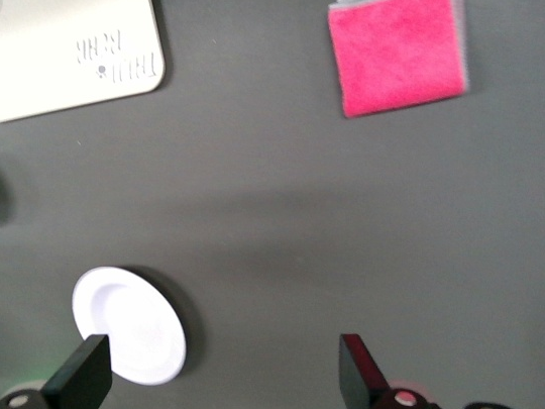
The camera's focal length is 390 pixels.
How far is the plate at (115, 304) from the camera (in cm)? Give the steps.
Actual span ≈ 22.5 cm
Edges: (84, 274), (176, 375)
Apparent span = √((176 - 84)² + (375 - 274)²) = 137 px
Depth = focal length × actual span / apparent span = 390 × 22.5 / 137 = 64.1 cm
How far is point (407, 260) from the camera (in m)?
0.472
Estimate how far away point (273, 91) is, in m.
0.468
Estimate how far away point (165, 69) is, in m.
0.509
